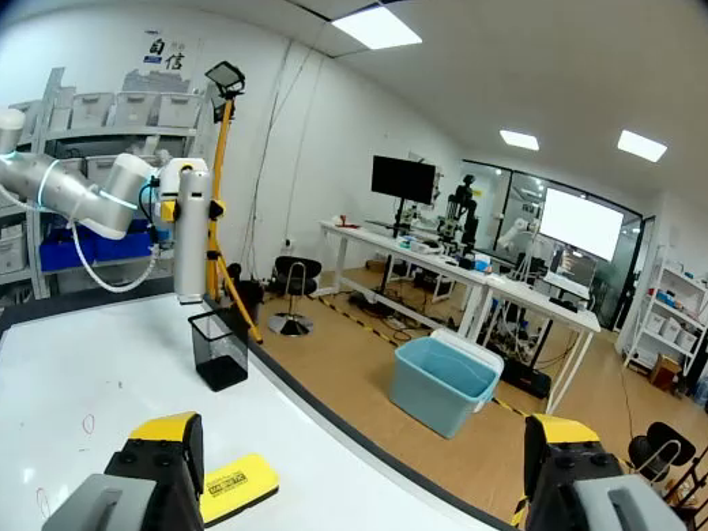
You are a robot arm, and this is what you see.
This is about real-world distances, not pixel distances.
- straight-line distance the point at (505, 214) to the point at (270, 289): 4.80 metres
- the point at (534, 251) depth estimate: 2.40 metres
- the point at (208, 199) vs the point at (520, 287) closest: The point at (208, 199)
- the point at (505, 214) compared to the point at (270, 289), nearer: The point at (270, 289)
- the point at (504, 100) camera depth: 2.73 metres
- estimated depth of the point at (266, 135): 2.51 metres
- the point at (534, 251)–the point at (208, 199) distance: 2.83 metres
